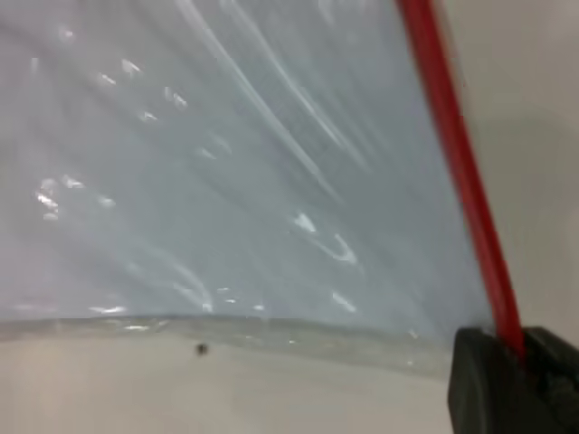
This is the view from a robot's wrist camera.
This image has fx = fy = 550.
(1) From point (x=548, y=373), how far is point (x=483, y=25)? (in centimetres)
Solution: 14.2
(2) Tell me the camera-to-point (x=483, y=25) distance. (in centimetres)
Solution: 20.2
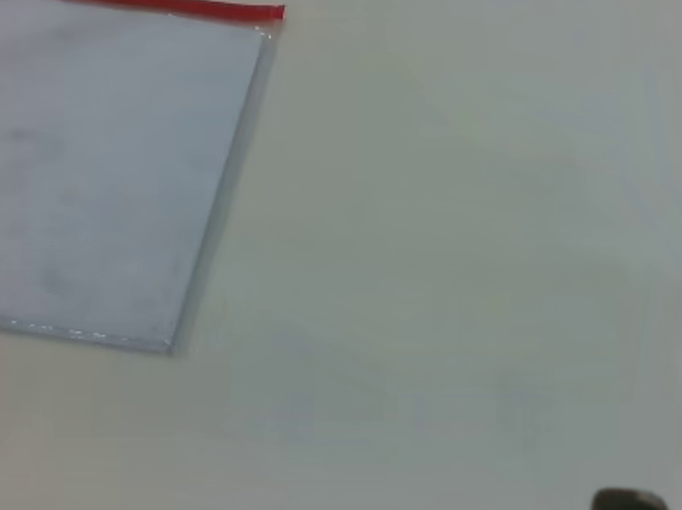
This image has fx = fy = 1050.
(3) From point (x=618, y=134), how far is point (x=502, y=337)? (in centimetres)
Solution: 14.7
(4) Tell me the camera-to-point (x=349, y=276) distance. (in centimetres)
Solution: 53.9
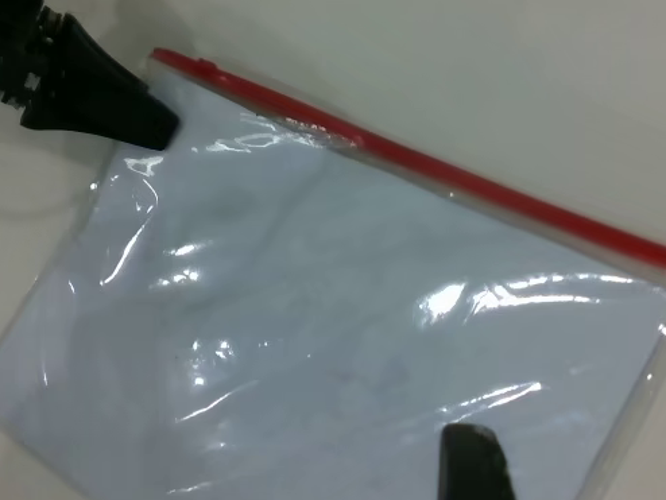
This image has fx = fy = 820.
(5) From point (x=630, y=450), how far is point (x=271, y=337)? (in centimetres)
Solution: 16.2
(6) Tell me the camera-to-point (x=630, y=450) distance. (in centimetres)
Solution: 32.5
